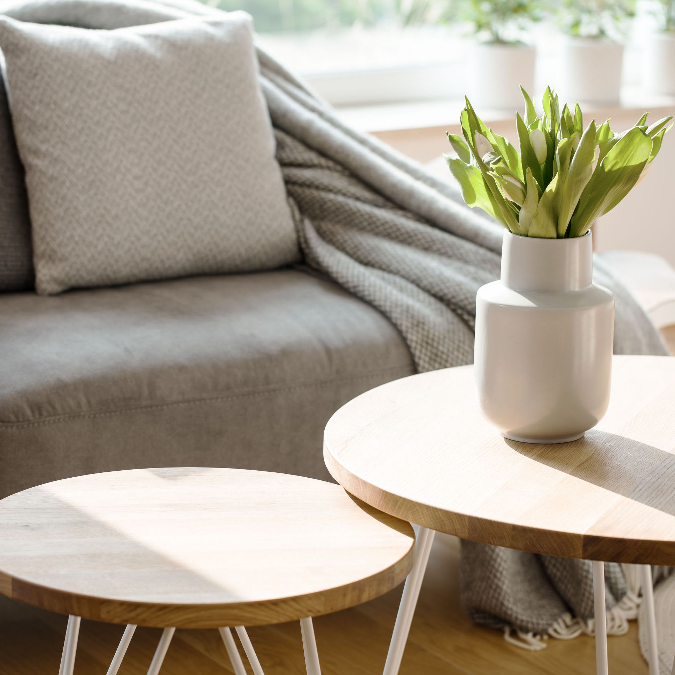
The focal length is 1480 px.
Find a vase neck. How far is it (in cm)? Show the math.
Position in the image: (547, 263)
Edges: (501, 262), (592, 265)
Size in pixels = √((592 - 501)² + (265 - 262)²) = 91 px
Physical size ≈ 10.1 cm
Depth = focal length · physical size / size in pixels = 1480 · 10.1 / 91 = 164.3 cm
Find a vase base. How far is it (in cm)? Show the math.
Position in the image: (543, 439)
Edges: (502, 435), (582, 437)
Size in pixels = √((582 - 502)² + (437 - 435)²) = 80 px
Physical size ≈ 9.2 cm
Depth = focal length · physical size / size in pixels = 1480 · 9.2 / 80 = 170.2 cm
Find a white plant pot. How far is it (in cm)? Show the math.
Position in the image: (544, 342)
Edges: (540, 441), (547, 240)
Size in pixels = √((547 - 540)² + (441 - 240)²) = 201 px
Physical size ≈ 22.3 cm
Depth = focal length · physical size / size in pixels = 1480 · 22.3 / 201 = 164.2 cm
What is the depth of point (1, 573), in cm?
145.4
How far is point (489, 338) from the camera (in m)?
1.66
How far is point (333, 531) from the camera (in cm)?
155.3
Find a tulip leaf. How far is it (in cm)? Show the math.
Position in the image: (575, 175)
Edges: (559, 235), (594, 119)
Size in pixels = √((594 - 559)² + (235 - 119)²) = 121 px
Physical size ≈ 12.9 cm
Depth = focal length · physical size / size in pixels = 1480 · 12.9 / 121 = 157.8 cm
